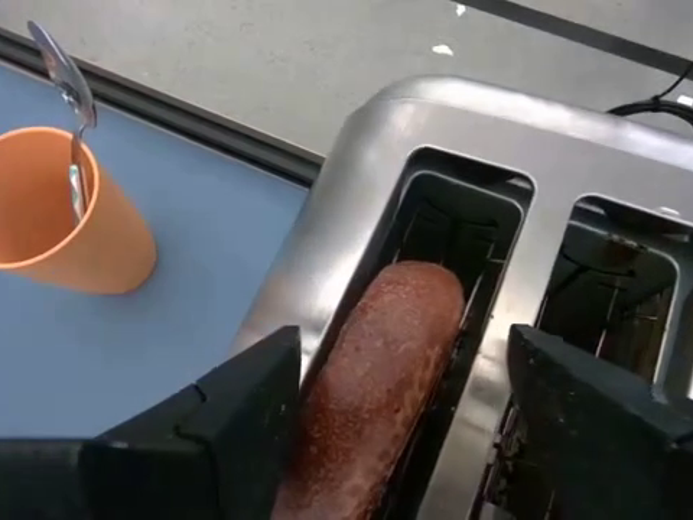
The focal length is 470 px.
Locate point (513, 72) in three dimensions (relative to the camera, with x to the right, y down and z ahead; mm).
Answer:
(480, -538, 1331)

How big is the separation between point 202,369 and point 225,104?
116.2cm

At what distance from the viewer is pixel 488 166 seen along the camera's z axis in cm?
12.2

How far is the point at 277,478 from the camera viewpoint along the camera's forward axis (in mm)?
87

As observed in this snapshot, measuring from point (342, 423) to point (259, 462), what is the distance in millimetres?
24

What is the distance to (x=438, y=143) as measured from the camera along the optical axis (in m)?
0.13

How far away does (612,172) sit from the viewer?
115 millimetres

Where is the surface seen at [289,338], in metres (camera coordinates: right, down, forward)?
(-0.012, 0.016, 0.098)

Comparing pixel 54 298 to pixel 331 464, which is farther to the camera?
pixel 54 298

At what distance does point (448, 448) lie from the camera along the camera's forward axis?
98mm

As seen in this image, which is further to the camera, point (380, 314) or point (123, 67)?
point (123, 67)

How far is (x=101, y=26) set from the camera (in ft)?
4.68

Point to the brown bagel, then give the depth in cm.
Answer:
(377,383), 9.8 cm

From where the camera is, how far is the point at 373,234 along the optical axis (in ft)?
0.40

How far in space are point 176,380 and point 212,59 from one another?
129.0cm

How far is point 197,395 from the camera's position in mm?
71

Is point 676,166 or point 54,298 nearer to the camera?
point 676,166

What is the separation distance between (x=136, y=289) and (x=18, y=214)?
0.274 feet
